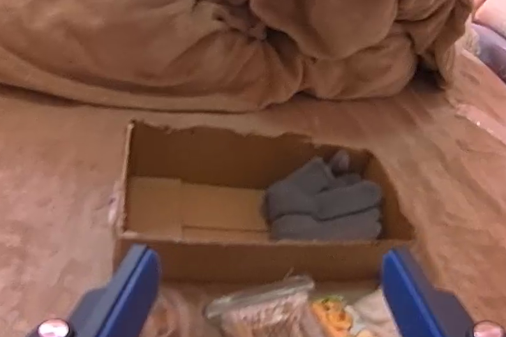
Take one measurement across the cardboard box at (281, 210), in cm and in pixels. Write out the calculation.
Real span ~ 26.8 cm
Opposite edges: (120, 198), (409, 221)
Span in the image = sqrt((409 - 120)**2 + (221 - 198)**2) = 290 px
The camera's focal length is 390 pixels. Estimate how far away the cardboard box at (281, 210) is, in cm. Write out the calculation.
Depth = focal length * real span / span in the image = 390 * 26.8 / 290 = 36.0 cm
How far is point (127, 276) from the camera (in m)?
0.098
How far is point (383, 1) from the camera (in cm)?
42.3
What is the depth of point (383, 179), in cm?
38.8
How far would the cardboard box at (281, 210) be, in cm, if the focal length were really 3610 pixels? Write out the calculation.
Depth = focal length * real span / span in the image = 3610 * 26.8 / 290 = 333.6 cm
